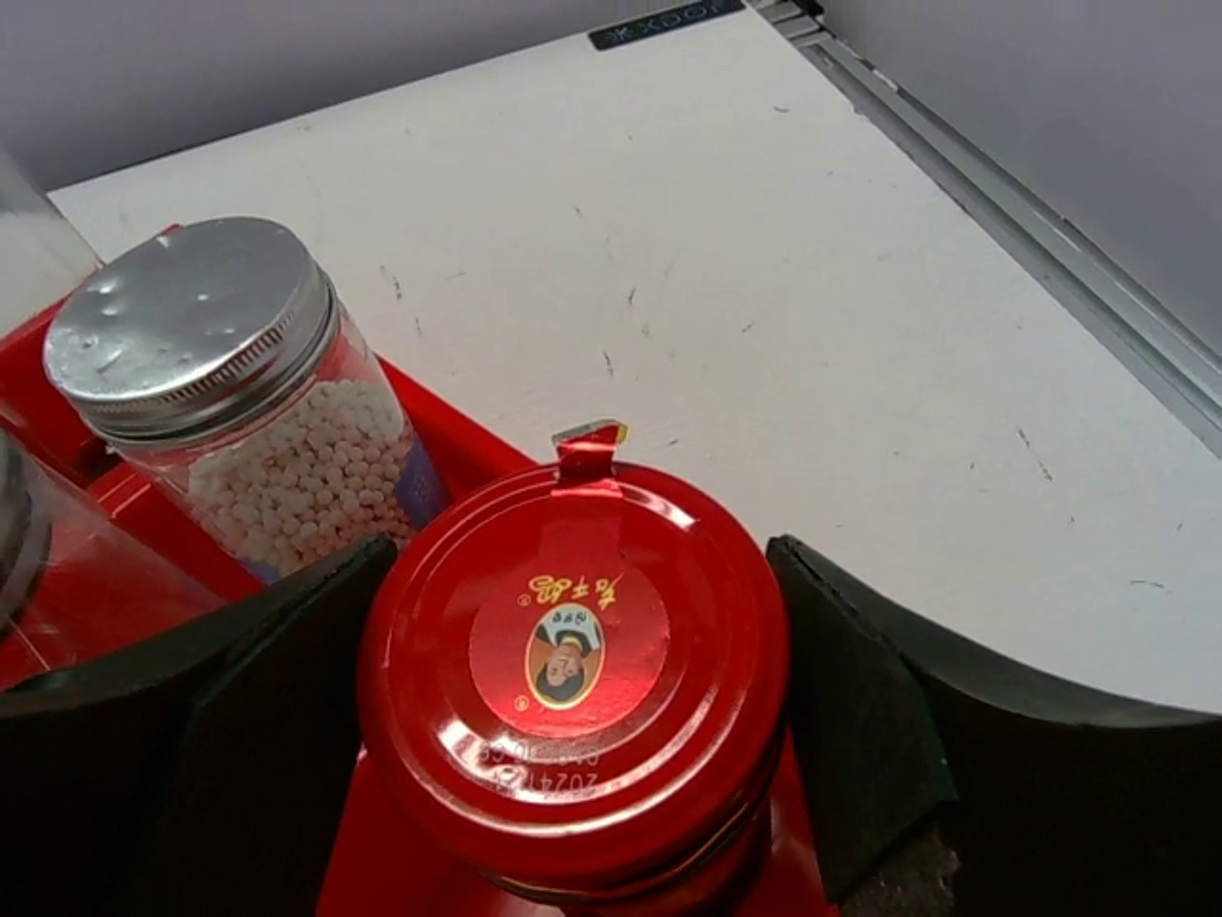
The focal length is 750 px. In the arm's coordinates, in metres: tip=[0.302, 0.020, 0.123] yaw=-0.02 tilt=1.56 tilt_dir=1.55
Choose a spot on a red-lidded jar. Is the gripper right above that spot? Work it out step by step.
Red-lidded jar: pixel (575, 667)
Going straight down, the gripper lands at: (580, 552)
Error right in the picture ≈ 0.007 m
Error up in the picture ≈ -0.037 m
Picture right, in the arm's axes = (cos(yaw), sin(yaw)) = (cos(-0.02), sin(-0.02)) = (1.000, -0.020)
Picture up, in the arm's axes = (-sin(yaw), cos(yaw)) = (0.020, 1.000)
Move = error right × picture right + error up × picture up = 0.007 × (1.000, -0.020) + (-0.037) × (0.020, 1.000) = (0.006, -0.037) m
Goal = tip + move = (0.302, 0.020) + (0.006, -0.037) = (0.308, -0.017) m
Length of the move = √(0.006² + (-0.037)²) = 0.037 m
Lined up (within 0.02 m)? 0.037 ≥ 0.02, so no
